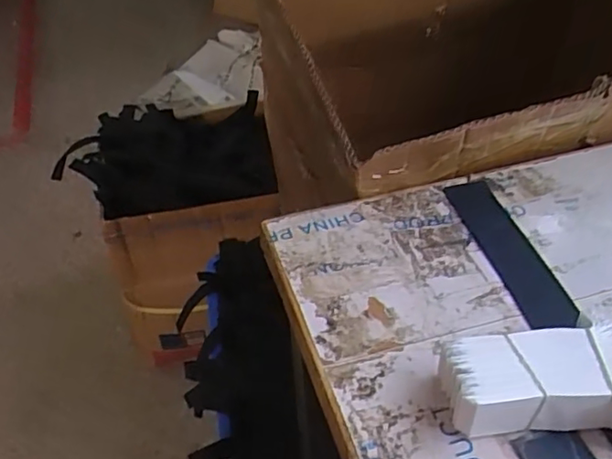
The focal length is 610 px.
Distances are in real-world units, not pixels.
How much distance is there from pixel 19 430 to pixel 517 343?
1.11 meters

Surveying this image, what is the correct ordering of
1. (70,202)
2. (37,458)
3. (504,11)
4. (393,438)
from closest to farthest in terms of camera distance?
(393,438) < (504,11) < (37,458) < (70,202)

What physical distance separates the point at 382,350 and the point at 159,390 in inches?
36.86

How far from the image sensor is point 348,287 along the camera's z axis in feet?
1.47

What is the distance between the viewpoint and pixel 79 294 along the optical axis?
1.52m

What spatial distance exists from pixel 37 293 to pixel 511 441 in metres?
1.44

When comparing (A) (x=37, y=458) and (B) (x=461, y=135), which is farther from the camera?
(A) (x=37, y=458)

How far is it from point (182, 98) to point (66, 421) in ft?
4.07

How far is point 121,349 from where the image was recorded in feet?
4.42

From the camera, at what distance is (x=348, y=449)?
35.4 cm

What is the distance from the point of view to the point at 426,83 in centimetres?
102.2

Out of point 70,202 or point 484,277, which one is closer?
point 484,277

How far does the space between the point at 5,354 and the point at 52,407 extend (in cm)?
21.4

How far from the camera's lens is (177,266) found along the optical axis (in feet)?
3.64

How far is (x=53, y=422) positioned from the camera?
3.941 ft

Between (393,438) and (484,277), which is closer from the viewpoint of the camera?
(393,438)

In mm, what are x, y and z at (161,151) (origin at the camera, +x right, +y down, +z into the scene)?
(-277, -150, 1179)

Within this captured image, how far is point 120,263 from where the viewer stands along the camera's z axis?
43.67 inches

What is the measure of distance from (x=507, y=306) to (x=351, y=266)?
115 mm

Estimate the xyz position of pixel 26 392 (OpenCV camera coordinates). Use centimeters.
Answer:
(-57.6, 33.6, 126.4)

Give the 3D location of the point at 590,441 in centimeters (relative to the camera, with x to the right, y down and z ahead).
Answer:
(16.3, 12.2, 35.1)

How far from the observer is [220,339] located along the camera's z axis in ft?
3.14

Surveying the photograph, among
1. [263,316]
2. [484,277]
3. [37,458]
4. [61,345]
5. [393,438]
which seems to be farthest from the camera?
[61,345]
